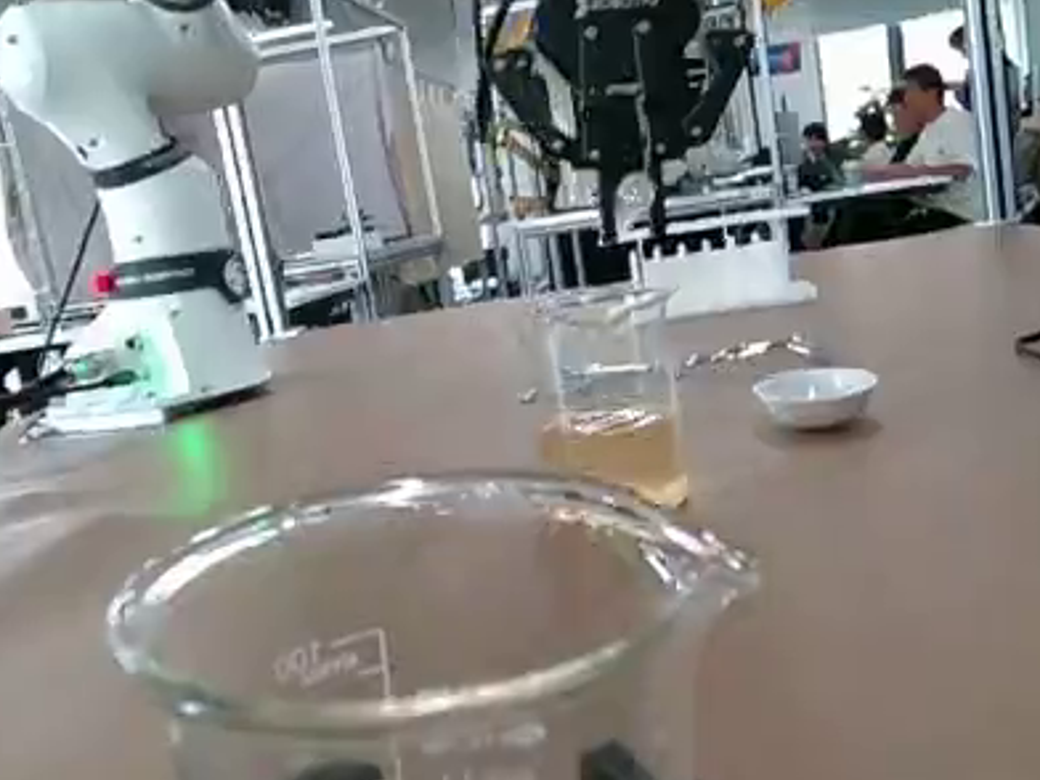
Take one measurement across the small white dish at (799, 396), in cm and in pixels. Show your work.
Real size ≈ 5.8 cm
Opposite edges: (760, 399), (868, 399)
Apparent size = 868 - 760 = 108 px
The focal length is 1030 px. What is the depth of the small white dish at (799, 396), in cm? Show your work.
Depth = focal length · real size / apparent size = 1030 · 5.8 / 108 = 55.3 cm
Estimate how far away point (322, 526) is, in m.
0.130
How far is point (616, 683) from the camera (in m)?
0.097
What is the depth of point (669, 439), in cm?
47.6
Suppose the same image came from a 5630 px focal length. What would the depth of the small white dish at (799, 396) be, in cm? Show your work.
Depth = focal length · real size / apparent size = 5630 · 5.8 / 108 = 302.4 cm
